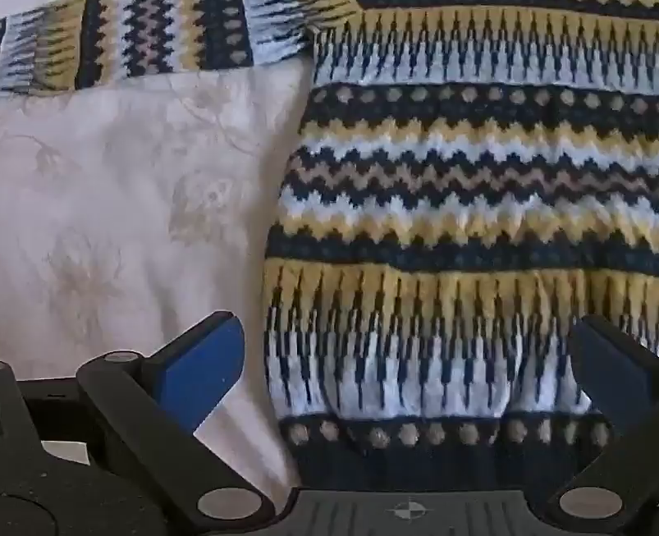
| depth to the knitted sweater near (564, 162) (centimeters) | 34.5 |
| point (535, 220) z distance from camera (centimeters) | 32.5 |
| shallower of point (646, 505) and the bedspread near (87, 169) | point (646, 505) |
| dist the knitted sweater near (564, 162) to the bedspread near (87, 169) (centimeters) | 31.2 |
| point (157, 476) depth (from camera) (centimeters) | 7.2 |
